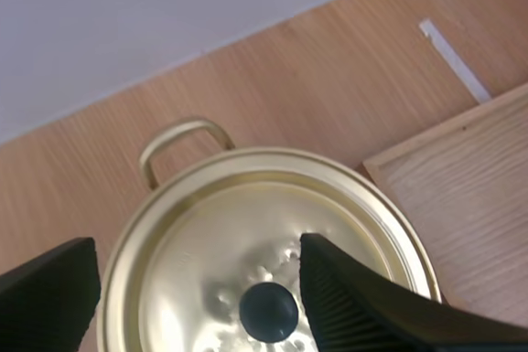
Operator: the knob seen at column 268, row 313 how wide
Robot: I'd put it at 2.6 centimeters.
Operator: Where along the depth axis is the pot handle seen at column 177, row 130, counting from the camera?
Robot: Roughly 19.0 centimeters from the viewpoint.
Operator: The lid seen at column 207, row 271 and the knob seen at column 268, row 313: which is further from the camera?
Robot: The lid, by depth.
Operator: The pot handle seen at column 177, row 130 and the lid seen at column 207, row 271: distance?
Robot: It's about 7.7 centimeters.
